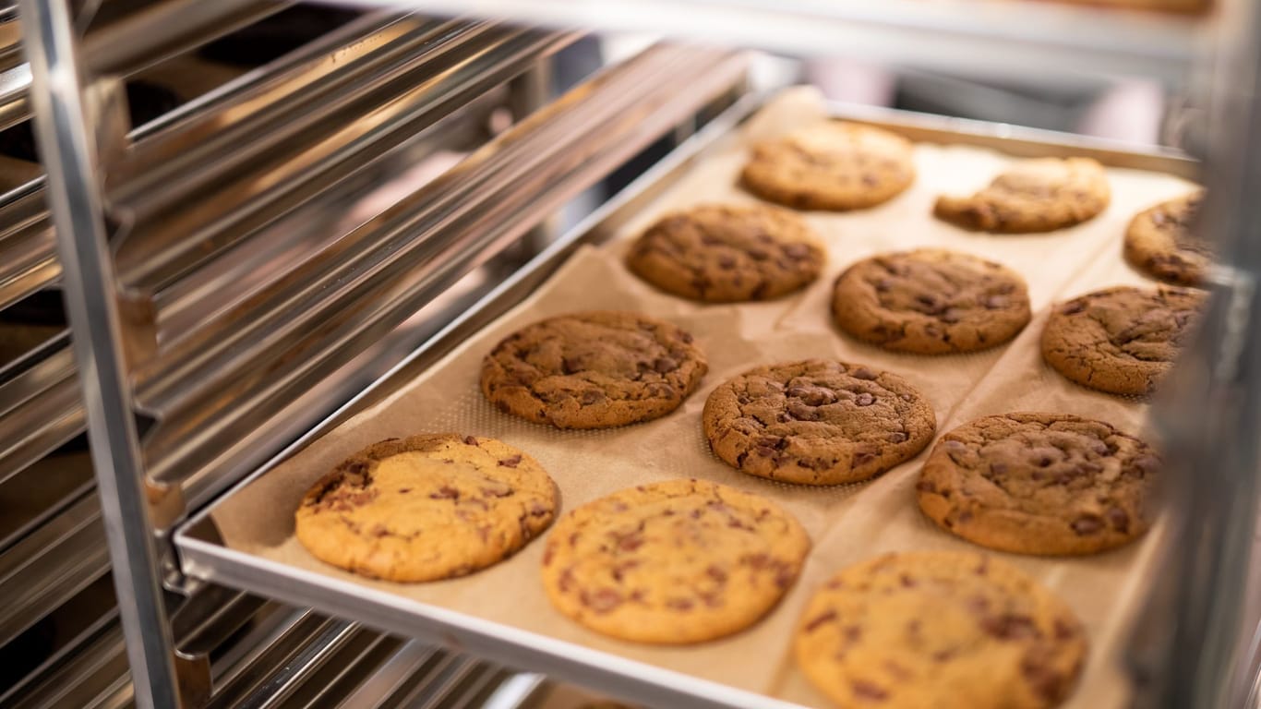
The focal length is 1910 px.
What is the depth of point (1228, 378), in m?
0.606
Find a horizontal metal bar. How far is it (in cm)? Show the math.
Position in the image: (416, 254)
Edge pixels: (149, 440), (724, 52)
Size in pixels = √((724 - 149)² + (440 - 52)²) = 694 px
Actual size ≈ 31.1 cm
Distance from the camera = focal length × actual size / size in pixels = 1910 × 31.1 / 694 = 85.6 cm
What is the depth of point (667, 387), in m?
0.884
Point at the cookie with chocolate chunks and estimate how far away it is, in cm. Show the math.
Position in the image: (674, 560)
Edge pixels: (543, 573), (807, 550)
Size in pixels = √((807 - 543)² + (573 - 550)²) = 265 px
Actual size ≈ 10.5 cm
Distance from the camera = focal length × actual size / size in pixels = 1910 × 10.5 / 265 = 75.7 cm
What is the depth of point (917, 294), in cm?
96.6
